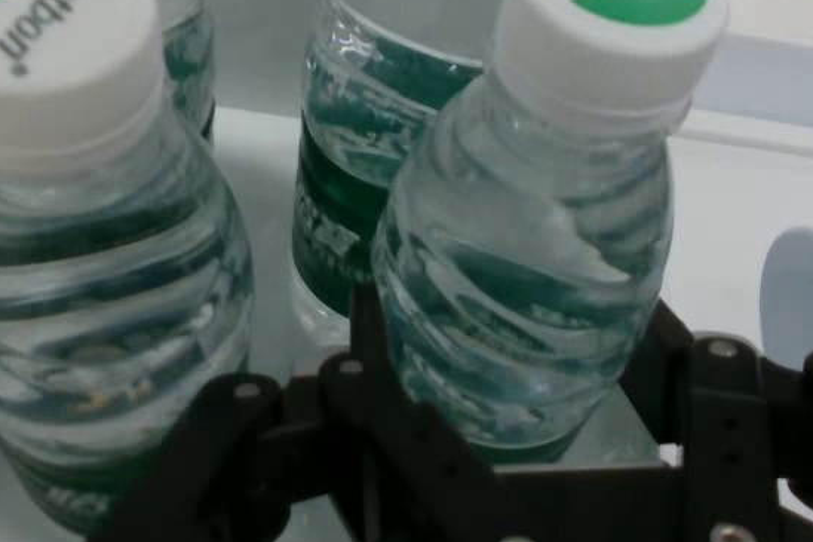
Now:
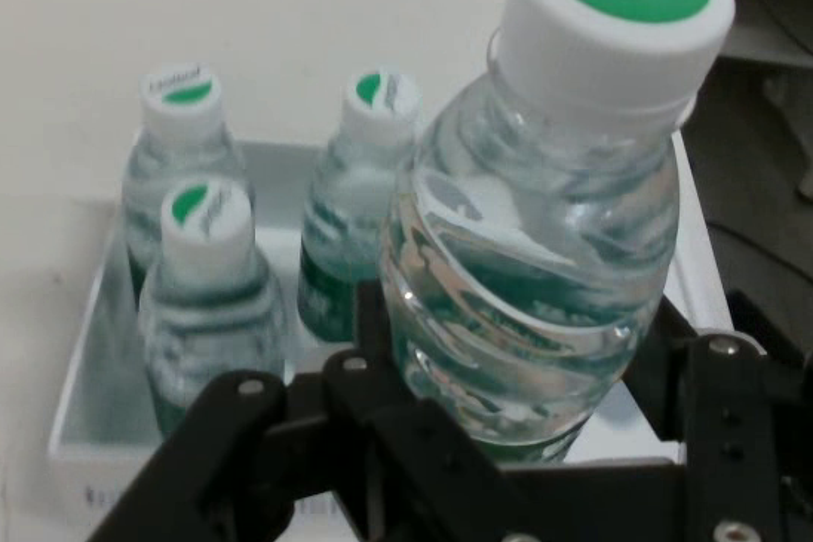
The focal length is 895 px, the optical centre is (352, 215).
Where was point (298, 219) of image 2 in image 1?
[298, 101]
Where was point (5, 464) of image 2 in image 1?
out of view
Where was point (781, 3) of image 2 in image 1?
out of view
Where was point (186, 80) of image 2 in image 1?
out of view
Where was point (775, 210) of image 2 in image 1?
out of view
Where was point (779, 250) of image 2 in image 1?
out of view
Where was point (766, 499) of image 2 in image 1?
on the gripper
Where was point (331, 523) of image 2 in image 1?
out of view
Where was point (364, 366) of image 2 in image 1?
on the gripper
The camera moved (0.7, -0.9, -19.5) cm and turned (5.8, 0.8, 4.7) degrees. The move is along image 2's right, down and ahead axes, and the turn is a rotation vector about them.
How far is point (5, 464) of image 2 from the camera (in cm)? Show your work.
In image 1: out of view, so can't triangulate
Estimated depth ≈ 44.5 cm
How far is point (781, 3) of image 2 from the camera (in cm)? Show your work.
In image 1: out of view, so can't triangulate
Estimated depth ≈ 141.7 cm
